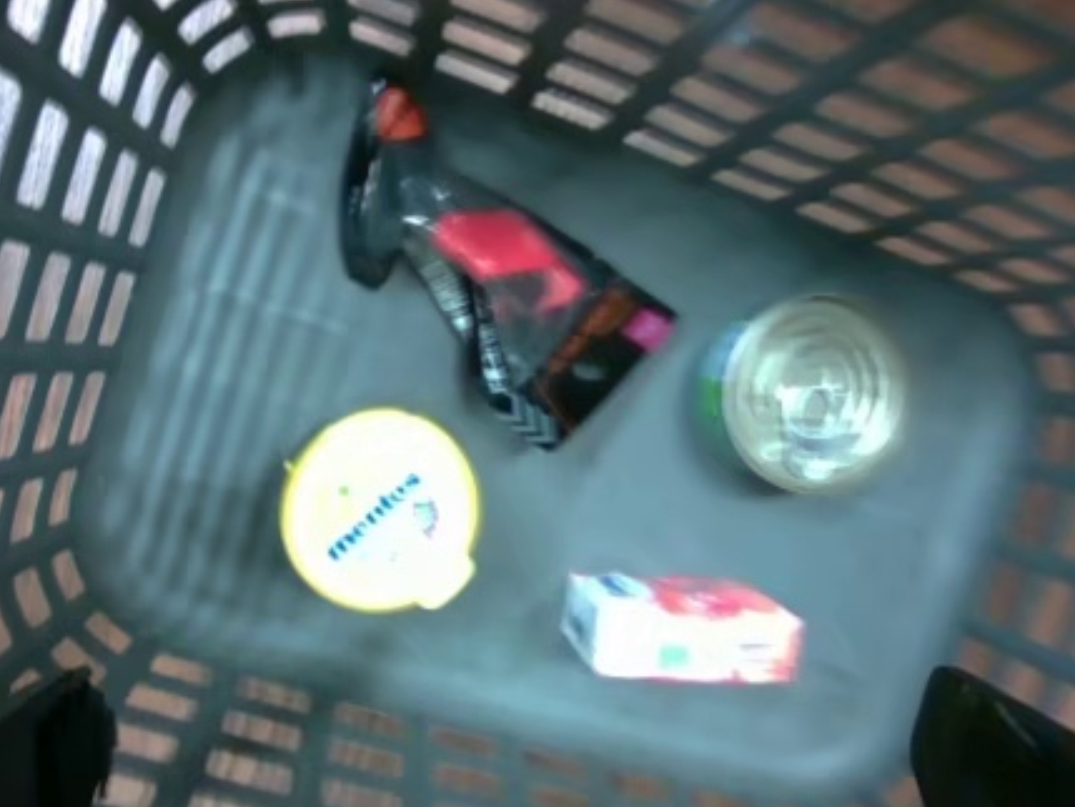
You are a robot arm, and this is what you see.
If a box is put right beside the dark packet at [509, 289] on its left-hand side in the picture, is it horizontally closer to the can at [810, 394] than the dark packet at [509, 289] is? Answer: No
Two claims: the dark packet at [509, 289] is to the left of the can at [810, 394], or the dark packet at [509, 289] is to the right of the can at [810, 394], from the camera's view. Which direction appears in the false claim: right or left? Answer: Right
